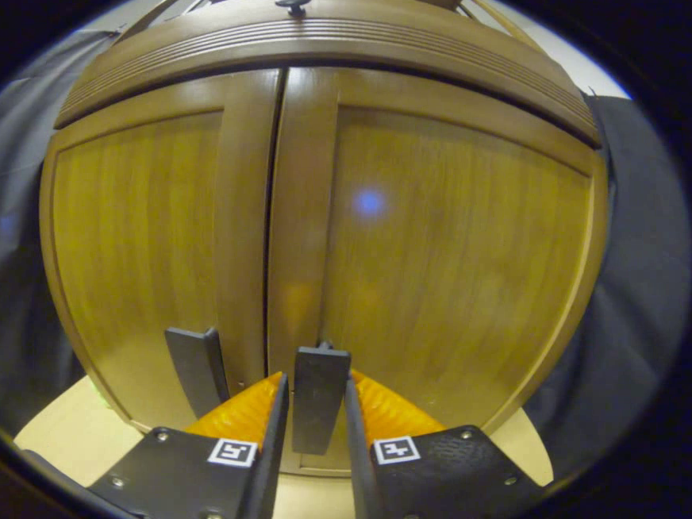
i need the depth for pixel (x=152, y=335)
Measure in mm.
The camera is 153 millimetres from pixel (x=152, y=335).

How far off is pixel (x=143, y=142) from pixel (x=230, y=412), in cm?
~18.3 centimetres

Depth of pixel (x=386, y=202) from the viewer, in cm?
It's about 12.9 centimetres away.

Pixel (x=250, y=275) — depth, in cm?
12.7 centimetres from the camera.

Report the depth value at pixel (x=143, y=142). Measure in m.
Maybe 0.108 metres.

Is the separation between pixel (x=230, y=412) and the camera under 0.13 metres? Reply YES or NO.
YES

